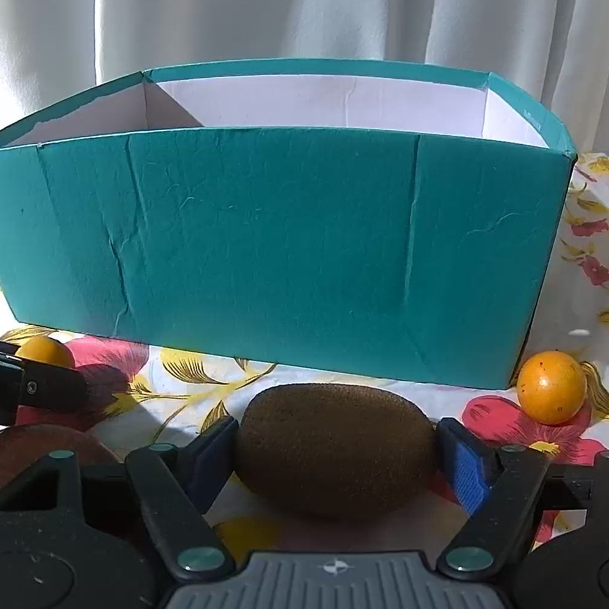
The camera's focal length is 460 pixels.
[request] If the picture were mirrored vertically, on which side of the brown kiwi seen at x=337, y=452 would the small orange fruit seen at x=550, y=383 show up, right or left?
[reply] right
[request] If a robot mixed up left and right and fetched what it thought was the left one of the brown kiwi and the small orange fruit seen at x=550, y=383 in this image, which would it bring, the brown kiwi or the small orange fruit seen at x=550, y=383?
[reply] the small orange fruit
